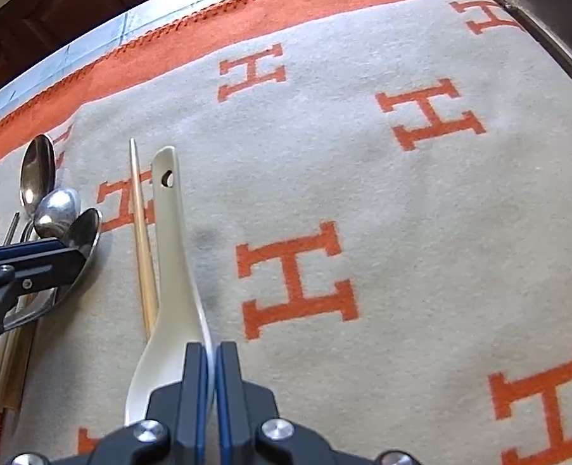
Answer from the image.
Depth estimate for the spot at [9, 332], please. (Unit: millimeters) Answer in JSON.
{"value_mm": 181}
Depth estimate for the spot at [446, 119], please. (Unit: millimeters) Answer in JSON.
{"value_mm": 179}
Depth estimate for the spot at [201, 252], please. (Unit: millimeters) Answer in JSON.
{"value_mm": 179}
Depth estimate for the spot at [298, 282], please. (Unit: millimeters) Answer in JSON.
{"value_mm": 158}
